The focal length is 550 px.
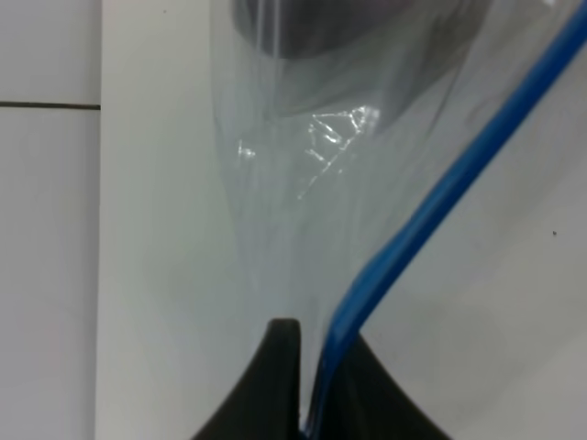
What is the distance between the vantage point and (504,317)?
0.171 meters

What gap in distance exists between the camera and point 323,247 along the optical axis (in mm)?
227

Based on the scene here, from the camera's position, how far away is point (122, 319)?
33.0 centimetres

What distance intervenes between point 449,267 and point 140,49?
0.654ft

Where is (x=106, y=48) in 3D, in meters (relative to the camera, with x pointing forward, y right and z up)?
(0.315, -0.107, 0.098)

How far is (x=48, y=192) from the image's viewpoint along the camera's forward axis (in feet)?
1.159

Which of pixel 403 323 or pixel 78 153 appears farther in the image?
pixel 78 153

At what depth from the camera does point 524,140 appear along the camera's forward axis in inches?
6.84

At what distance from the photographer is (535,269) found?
16.4 cm

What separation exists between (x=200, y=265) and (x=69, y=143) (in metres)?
0.141

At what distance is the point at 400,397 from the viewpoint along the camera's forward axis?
0.089 metres

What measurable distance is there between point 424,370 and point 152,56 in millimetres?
201

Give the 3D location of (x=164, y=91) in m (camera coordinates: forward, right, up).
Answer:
(0.280, -0.067, 0.066)

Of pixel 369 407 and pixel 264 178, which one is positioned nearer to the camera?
pixel 369 407

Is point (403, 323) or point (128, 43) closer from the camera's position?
point (403, 323)

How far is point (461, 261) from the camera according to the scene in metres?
0.181

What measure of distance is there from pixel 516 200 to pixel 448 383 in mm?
64
